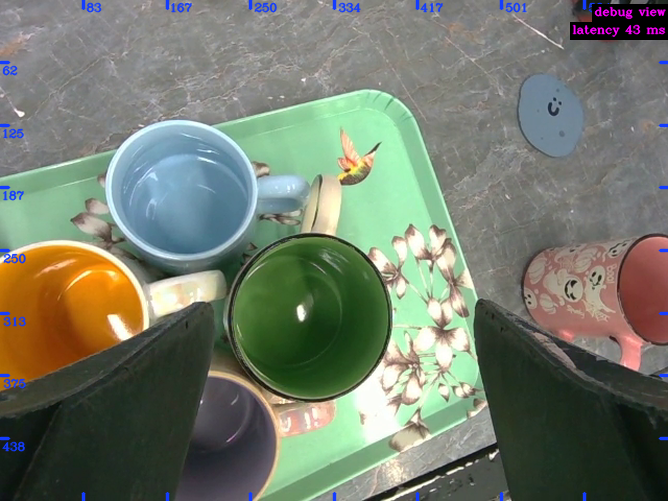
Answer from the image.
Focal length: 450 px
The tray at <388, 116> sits 41.7 centimetres from the camera.
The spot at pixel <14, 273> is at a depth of 24.2 centimetres.
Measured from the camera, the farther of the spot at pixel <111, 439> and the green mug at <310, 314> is the green mug at <310, 314>.
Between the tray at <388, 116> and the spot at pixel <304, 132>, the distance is 8.2 centimetres.
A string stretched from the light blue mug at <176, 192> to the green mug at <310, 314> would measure 14.5 centimetres.
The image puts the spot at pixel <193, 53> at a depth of 38.4 centimetres.
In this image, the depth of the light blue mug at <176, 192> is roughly 36.3 centimetres.
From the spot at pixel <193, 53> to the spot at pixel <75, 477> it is 37.9 centimetres.
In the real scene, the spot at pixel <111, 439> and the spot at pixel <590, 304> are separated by 37.1 centimetres, point to point.
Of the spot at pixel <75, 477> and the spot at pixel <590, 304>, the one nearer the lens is the spot at pixel <75, 477>.
